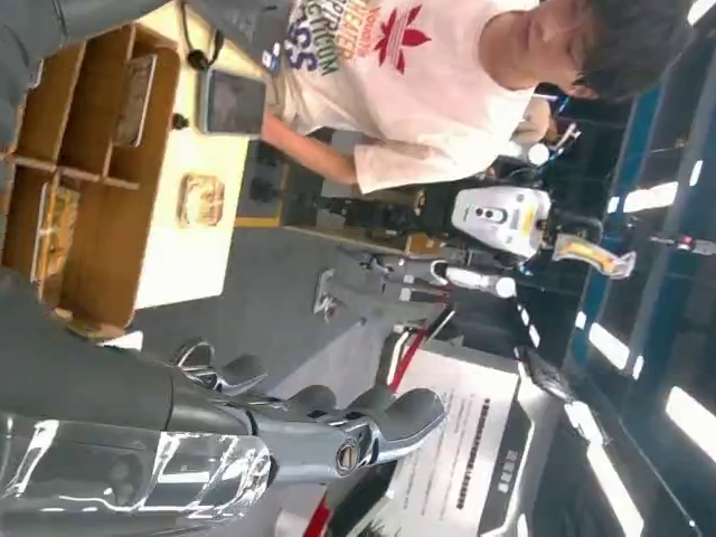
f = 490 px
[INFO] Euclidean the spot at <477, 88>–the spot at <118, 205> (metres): 0.71
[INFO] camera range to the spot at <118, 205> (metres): 0.33
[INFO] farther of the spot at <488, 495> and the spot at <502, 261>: spot at <488, 495>
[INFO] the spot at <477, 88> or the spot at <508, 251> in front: spot at <477, 88>
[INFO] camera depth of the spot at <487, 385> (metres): 7.16
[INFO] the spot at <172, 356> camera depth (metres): 2.04
